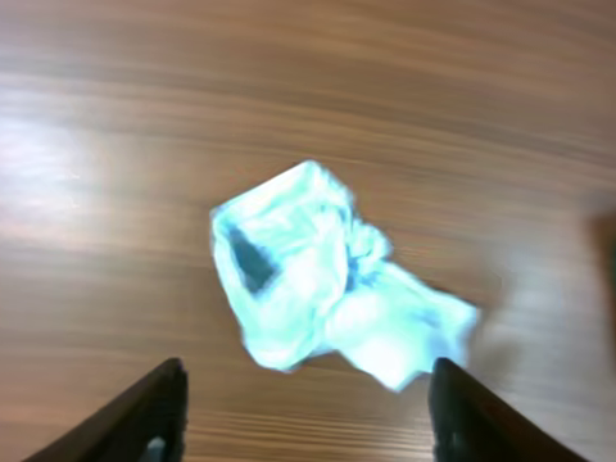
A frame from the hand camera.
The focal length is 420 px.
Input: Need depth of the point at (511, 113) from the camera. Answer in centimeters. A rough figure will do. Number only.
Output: 40
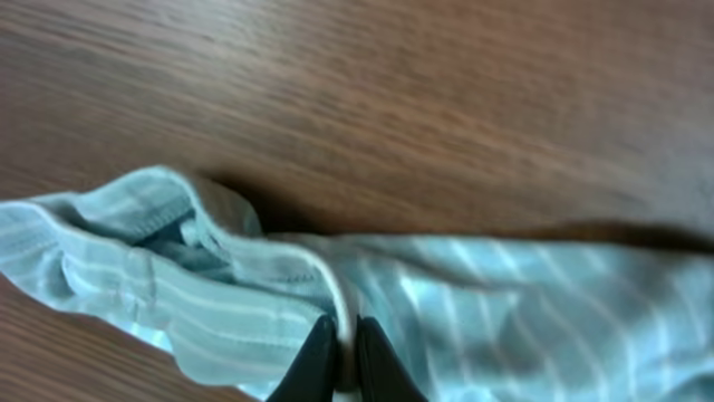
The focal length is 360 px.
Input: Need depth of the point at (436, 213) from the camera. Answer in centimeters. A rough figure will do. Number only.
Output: 12
